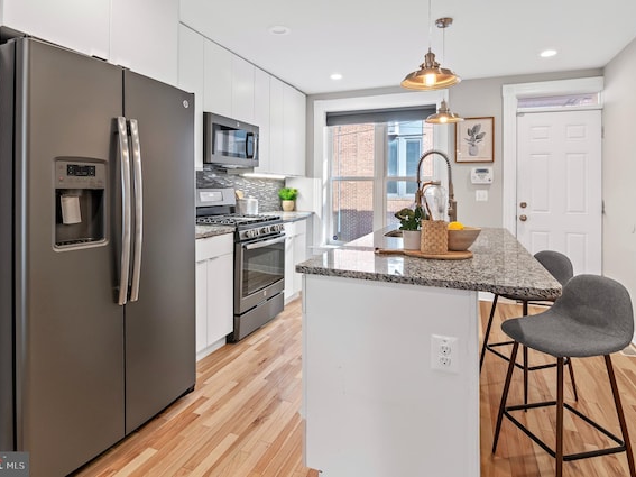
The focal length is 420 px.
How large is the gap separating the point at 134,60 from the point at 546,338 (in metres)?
2.26

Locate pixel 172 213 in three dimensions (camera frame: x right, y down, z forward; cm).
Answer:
(-75, -13, 214)

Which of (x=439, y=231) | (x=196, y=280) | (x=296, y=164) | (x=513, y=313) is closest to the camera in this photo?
(x=439, y=231)

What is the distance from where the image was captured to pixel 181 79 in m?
2.93

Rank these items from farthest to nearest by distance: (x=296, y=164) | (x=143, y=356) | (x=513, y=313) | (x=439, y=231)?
(x=296, y=164)
(x=513, y=313)
(x=143, y=356)
(x=439, y=231)

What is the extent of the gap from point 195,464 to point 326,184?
3.91m

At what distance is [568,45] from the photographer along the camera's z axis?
3.51 meters

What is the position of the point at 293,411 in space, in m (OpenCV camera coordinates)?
(-0.14, 0.95, 2.28)

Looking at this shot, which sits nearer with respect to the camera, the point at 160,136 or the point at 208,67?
the point at 160,136

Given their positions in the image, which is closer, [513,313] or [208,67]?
[208,67]

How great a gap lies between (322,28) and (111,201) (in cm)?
214

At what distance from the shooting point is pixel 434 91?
15.0ft

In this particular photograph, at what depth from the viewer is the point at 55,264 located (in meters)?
1.55

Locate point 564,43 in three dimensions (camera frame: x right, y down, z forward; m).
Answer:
(2.03, -1.61, 3.46)

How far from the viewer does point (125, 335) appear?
1876 millimetres

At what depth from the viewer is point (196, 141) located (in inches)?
125

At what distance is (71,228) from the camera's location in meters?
1.68

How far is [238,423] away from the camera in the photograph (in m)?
2.14

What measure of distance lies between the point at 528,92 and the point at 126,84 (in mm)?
3974

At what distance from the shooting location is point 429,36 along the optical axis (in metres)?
3.25

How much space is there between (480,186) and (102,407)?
13.2 feet

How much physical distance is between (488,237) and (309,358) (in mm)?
1548

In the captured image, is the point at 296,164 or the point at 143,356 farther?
the point at 296,164
